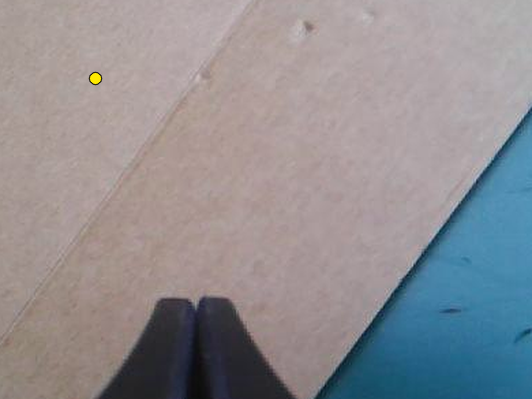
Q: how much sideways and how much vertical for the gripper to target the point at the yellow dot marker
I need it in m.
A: 0.038 m left, 0.014 m up.
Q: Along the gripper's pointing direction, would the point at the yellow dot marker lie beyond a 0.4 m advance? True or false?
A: False.
